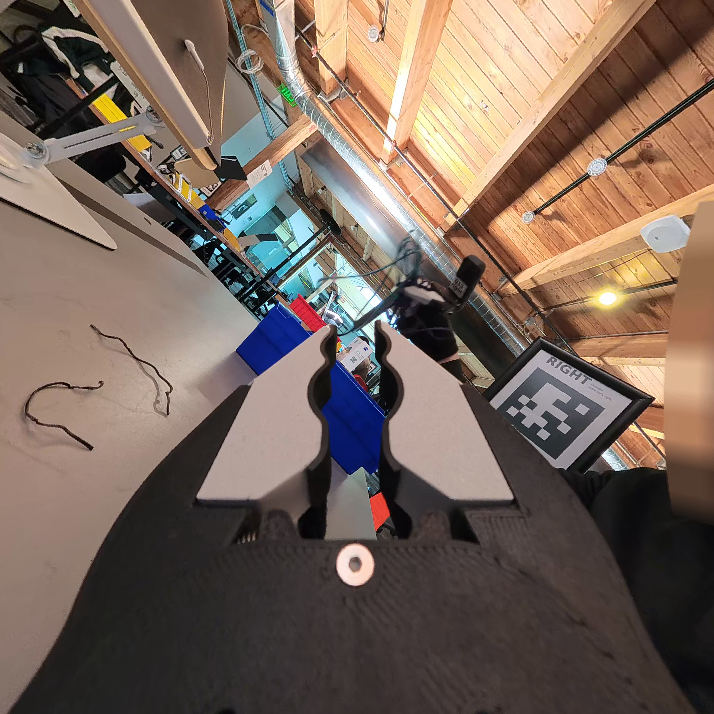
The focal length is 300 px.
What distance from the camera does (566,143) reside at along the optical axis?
2571mm

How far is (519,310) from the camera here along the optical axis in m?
4.506

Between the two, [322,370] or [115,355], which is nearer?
[322,370]

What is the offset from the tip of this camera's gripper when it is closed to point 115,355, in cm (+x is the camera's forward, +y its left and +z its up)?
(6.2, 17.3, -1.5)

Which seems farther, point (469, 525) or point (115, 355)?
point (115, 355)

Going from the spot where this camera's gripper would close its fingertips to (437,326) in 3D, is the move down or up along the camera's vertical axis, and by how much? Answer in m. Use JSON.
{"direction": "up", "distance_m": 0.043}

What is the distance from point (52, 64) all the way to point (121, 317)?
10.381 ft

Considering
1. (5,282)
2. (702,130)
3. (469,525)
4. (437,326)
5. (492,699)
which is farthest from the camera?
(702,130)

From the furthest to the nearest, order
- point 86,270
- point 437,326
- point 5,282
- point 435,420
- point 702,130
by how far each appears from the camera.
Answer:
point 702,130, point 437,326, point 86,270, point 5,282, point 435,420

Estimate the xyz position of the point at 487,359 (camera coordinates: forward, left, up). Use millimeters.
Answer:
(4680, -2036, -44)

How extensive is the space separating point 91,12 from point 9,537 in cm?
35.0

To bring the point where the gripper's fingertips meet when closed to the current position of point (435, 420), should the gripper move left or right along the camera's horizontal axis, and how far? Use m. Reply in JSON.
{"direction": "right", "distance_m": 0.021}

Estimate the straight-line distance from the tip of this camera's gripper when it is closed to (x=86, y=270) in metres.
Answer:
0.281

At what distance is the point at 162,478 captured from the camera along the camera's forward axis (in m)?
0.067

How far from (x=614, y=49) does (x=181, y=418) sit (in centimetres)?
321.7

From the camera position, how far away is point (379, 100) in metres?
3.959

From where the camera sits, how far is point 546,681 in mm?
38

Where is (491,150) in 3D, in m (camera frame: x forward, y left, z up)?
(3.212, -1.438, 2.211)

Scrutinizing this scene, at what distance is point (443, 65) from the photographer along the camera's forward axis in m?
2.931

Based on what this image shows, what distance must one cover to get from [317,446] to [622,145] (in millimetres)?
3400

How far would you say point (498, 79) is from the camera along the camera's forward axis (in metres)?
2.635

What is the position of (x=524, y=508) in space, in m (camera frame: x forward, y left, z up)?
(0.061, -0.034, -0.031)

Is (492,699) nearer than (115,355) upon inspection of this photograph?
Yes

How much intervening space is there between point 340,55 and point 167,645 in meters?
5.342

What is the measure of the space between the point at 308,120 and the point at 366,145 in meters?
0.893

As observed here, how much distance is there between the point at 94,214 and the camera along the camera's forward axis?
0.401 metres

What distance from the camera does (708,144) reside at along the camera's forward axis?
1.922 m
